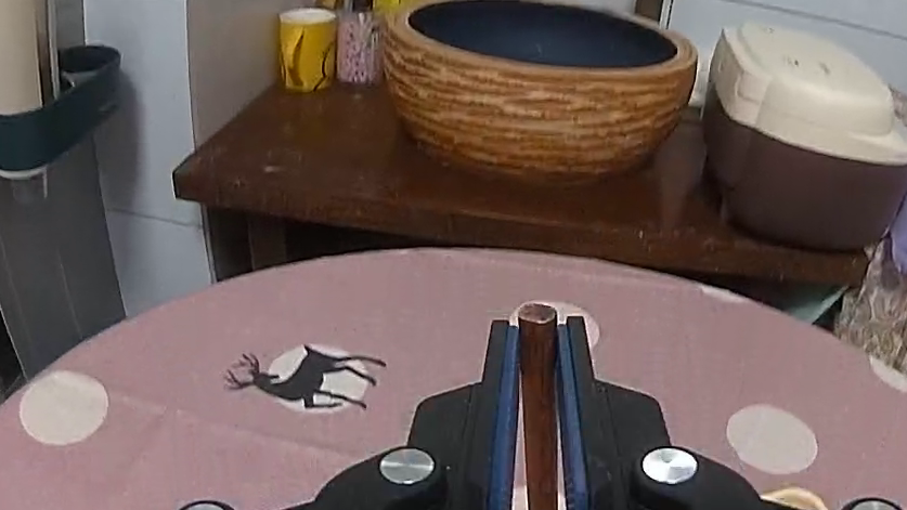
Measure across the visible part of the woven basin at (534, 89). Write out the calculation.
Real size ≈ 33.8 cm
Edge pixels: (385, 74), (686, 102)
Size in pixels = √((686 − 385)² + (102 − 74)²) = 302 px
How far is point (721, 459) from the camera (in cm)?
40.4
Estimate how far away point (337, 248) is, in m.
0.736
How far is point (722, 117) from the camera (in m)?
0.685
